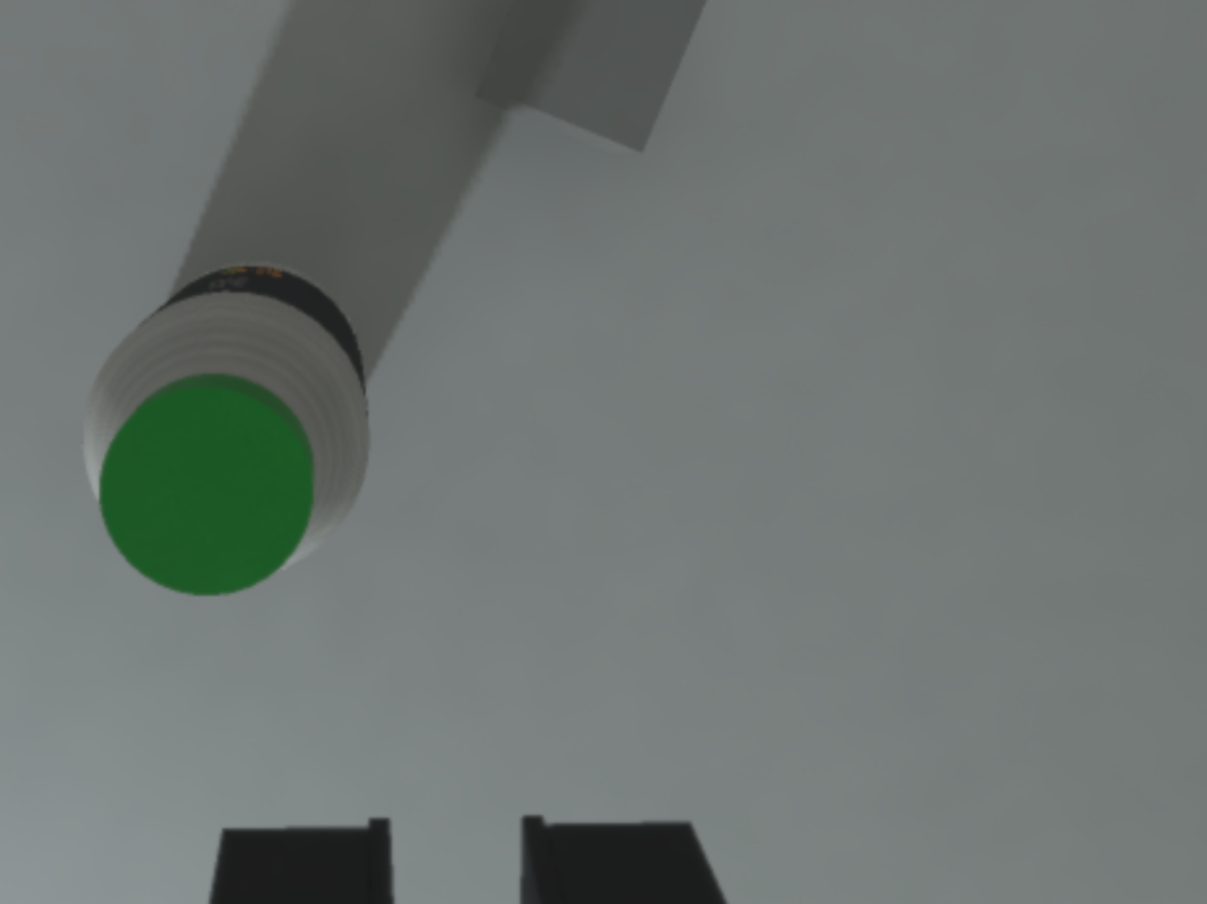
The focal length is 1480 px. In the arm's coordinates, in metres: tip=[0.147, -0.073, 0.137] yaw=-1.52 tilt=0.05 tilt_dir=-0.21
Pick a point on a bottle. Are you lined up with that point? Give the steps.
Bottle: pixel (228, 429)
Spot straight below the gripper: (381, 416)
Error right in the picture ≈ -0.025 m
Error up in the picture ≈ 0.020 m
Picture right, in the arm's axes = (cos(yaw), sin(yaw)) = (cos(-1.52), sin(-1.52)) = (0.051, -0.999)
Picture up, in the arm's axes = (-sin(yaw), cos(yaw)) = (0.999, 0.051)
Move = error right * picture right + error up * picture up = -0.025 * (0.051, -0.999) + 0.020 * (0.999, 0.051) = (0.019, 0.026) m
Goal = tip + move = (0.147, -0.073) + (0.019, 0.026) = (0.166, -0.047) m
Distance to move = sqrt(0.019^2 + 0.026^2) = 0.032 m
Lined up (within 0.02 m)? 0.032 >= 0.02, so no
